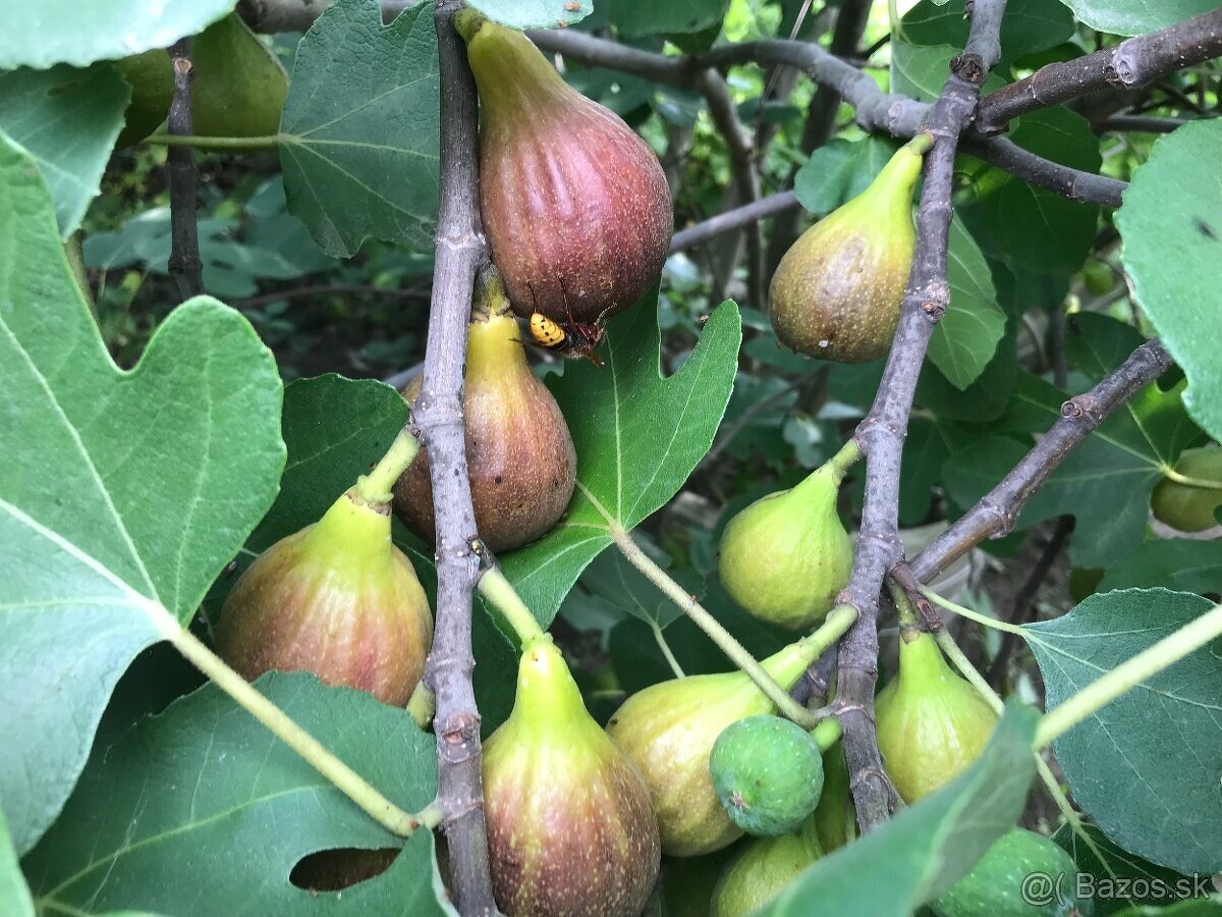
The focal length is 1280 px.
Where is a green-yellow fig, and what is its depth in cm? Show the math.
Position in the image: (851, 269)
Edges: (806, 353), (923, 137)
Size in pixels = sqrt((923 - 806)^2 + (353 - 137)^2) = 246 px
Real size: about 6.3 cm
Distance from the camera = focal length * real size / size in pixels = 1280 * 6.3 / 246 = 32.8 cm
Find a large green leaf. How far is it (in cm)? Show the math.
Position in the image: (627, 441)
Edges: (530, 605), (725, 302)
Size in pixels = sqrt((725 - 530)^2 + (605 - 302)^2) = 360 px
Real size: about 8.6 cm
Distance from the camera = focal length * real size / size in pixels = 1280 * 8.6 / 360 = 30.6 cm
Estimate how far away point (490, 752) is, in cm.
25.1
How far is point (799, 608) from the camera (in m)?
0.312
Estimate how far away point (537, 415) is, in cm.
28.6
